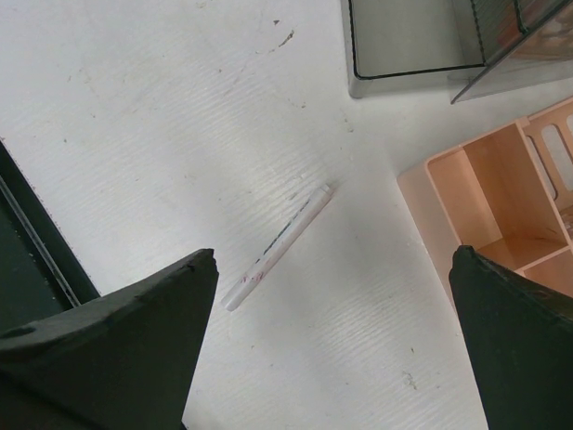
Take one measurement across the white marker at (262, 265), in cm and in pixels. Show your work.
Real size ≈ 12.4 cm
Edges: (225, 308), (329, 188)
Size in pixels = √((329 - 225)² + (308 - 188)²) = 159 px
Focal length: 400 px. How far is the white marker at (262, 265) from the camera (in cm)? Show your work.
Depth = focal length · real size / size in pixels = 400 · 12.4 / 159 = 31.2 cm
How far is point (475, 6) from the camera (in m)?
0.270
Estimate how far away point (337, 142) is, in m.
0.323
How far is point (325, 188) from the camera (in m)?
0.318
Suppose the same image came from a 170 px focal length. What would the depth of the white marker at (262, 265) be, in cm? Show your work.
Depth = focal length · real size / size in pixels = 170 · 12.4 / 159 = 13.3 cm
